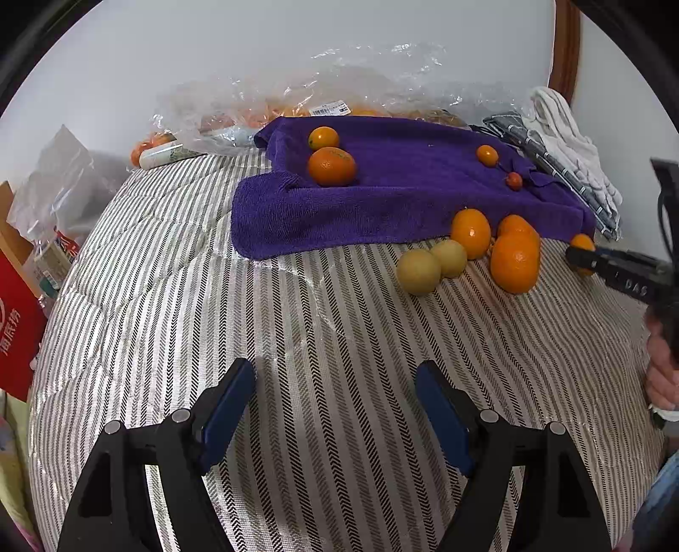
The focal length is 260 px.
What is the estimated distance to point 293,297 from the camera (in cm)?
14.8

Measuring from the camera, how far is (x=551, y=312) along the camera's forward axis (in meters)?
0.145

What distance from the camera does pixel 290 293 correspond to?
0.149 metres

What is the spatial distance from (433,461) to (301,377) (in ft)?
0.241

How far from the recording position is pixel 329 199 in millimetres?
148

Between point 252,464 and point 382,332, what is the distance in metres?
0.091

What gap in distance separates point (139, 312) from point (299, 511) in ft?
0.486

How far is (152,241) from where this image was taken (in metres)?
0.179

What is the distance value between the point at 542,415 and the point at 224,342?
18.1 cm

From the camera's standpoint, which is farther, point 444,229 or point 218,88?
point 218,88

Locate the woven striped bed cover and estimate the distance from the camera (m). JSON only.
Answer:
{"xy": [297, 361], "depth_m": 0.123}

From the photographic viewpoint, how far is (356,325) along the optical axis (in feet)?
0.450

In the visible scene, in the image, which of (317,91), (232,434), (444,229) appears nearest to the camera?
(232,434)

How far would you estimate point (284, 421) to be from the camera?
4.11 inches

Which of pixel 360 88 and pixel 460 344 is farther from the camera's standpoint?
pixel 360 88

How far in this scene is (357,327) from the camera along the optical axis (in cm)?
13.6

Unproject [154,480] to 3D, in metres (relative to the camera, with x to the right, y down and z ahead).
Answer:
(-0.086, 0.088, 0.077)

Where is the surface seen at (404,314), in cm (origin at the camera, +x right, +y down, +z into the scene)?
(3.9, 1.1, 14.3)
